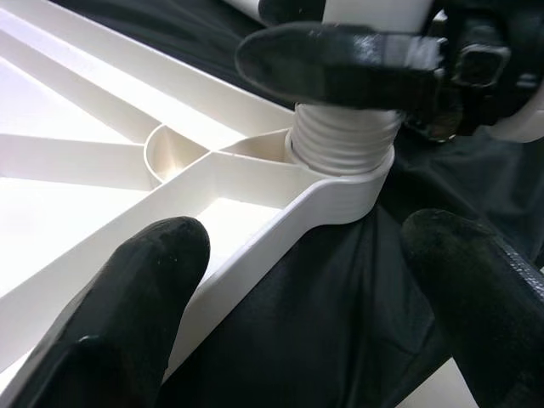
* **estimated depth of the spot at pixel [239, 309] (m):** 0.150
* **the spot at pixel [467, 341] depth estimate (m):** 0.071
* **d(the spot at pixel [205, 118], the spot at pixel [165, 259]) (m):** 0.157
